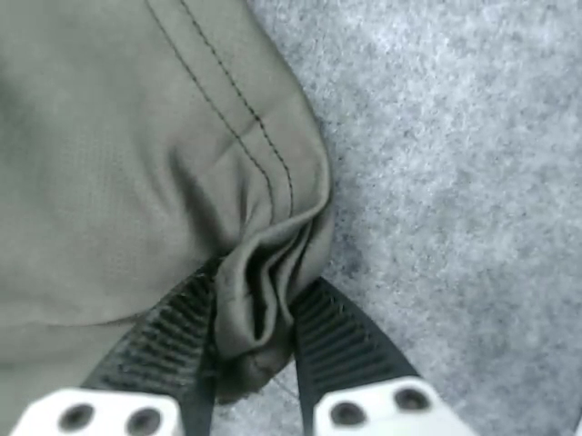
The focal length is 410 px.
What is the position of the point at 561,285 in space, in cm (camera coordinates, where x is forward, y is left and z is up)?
(12.5, -8.3, -2.2)

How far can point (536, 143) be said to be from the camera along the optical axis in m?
0.119

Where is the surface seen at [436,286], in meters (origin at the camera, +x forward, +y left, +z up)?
(0.127, -0.046, -0.023)

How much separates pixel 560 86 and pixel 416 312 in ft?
0.252

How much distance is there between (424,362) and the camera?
0.431ft

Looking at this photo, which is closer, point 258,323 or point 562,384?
point 258,323

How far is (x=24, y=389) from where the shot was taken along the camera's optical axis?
13.2cm

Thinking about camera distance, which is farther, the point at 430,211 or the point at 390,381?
the point at 430,211

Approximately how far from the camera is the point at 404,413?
74 mm

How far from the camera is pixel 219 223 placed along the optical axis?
122 mm

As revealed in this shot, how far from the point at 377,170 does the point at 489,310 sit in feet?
0.182

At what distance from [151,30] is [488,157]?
10.2cm

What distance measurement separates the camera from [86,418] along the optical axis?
0.074 m

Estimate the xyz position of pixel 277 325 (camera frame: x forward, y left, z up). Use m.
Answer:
(0.110, 0.002, -0.030)

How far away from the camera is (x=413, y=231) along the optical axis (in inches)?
4.92

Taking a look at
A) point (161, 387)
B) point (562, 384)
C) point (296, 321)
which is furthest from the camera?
point (562, 384)

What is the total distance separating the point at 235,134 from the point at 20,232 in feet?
0.228

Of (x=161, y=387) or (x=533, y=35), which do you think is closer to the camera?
(x=161, y=387)

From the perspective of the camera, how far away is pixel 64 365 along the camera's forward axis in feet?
0.421

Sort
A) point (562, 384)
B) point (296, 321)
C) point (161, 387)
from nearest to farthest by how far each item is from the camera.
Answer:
point (161, 387) < point (296, 321) < point (562, 384)

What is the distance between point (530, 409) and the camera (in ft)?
0.432

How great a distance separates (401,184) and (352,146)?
0.061 ft

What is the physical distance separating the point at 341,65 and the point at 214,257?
6.7cm
